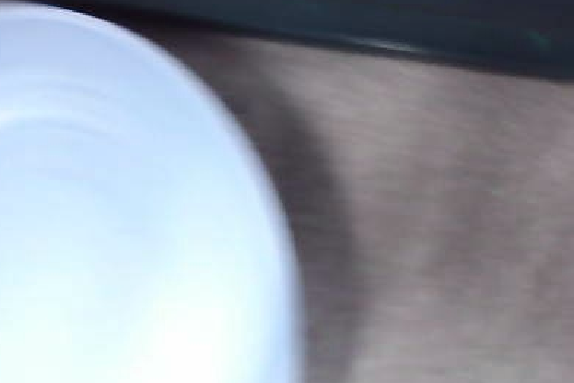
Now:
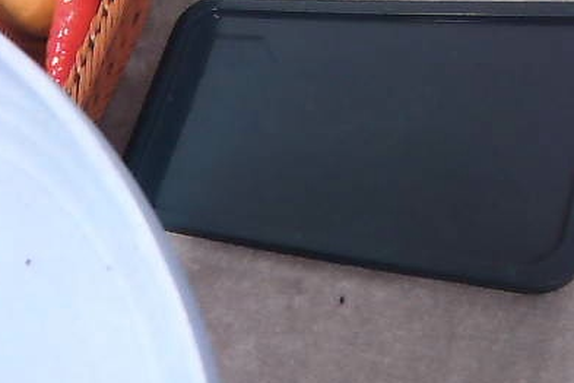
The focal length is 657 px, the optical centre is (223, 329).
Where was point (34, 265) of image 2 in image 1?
out of view
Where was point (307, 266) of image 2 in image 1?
[174, 46]
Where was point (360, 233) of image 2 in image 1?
out of view
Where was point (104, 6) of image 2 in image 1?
out of view
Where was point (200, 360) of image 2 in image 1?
moved
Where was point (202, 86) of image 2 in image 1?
out of view
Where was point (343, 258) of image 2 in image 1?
[231, 27]
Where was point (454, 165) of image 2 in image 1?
out of view
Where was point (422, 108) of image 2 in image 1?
out of view
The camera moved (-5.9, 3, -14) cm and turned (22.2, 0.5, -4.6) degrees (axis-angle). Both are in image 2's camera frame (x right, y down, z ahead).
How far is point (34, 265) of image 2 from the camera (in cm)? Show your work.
Match in image 1: out of view, so can't triangulate
Depth by eye ≈ 15.3 cm
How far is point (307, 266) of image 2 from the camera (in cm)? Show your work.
Match in image 1: (174, 46)
Lens distortion: small
With the camera's turn undone = (174, 46) rotated by (-22.2, -0.5, 4.6) degrees = (184, 313)
Parallax in x = 184 − 307 = -123 px
Pixels from centre = 184 − 223 = -39 px
Depth = (focal length × move right − pixels from centre × move ahead) ÷ parallax = (657 × (-5.9) − (-39) × (-14)) ÷ (-123) = (-3876.3 − 546) ÷ (-123) = -4422.3 ÷ (-123) = 36.0 cm
